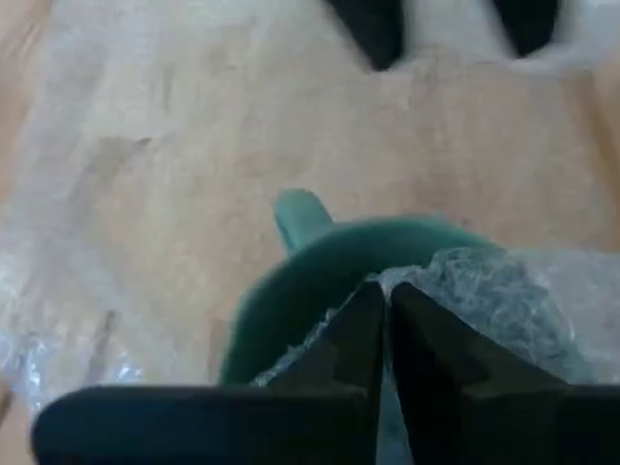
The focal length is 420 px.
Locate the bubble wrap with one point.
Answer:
(454, 291)

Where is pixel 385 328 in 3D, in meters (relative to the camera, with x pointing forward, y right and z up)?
(0.093, 0.017, -0.022)

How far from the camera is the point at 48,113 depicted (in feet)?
0.826

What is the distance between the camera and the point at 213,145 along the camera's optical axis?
24.2 centimetres

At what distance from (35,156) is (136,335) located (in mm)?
120

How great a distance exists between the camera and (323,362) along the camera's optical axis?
0.212 ft

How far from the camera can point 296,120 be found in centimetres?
25.1

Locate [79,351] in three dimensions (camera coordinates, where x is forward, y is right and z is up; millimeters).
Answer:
(191, -99, -52)

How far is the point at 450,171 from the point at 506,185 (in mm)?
33

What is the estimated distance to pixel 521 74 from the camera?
271mm

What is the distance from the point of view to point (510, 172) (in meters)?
0.233

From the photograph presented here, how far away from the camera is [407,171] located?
234mm

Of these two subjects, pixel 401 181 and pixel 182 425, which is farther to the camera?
pixel 401 181

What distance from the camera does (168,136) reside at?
24.5 centimetres

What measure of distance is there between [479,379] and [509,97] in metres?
0.254

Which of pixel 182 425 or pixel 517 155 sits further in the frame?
pixel 517 155

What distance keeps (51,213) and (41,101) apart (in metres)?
0.078
